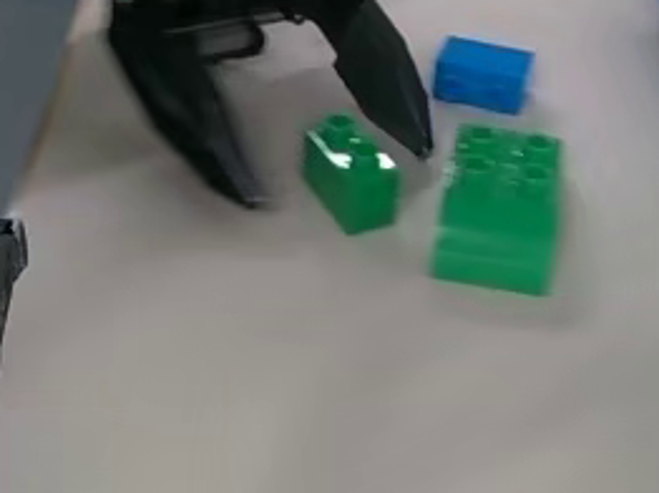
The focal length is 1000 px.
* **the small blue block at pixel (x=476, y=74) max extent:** 3 cm
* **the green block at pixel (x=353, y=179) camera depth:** 27 cm
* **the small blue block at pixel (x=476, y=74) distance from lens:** 32 cm
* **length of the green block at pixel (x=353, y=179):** 4 cm
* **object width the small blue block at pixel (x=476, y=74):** 2 cm
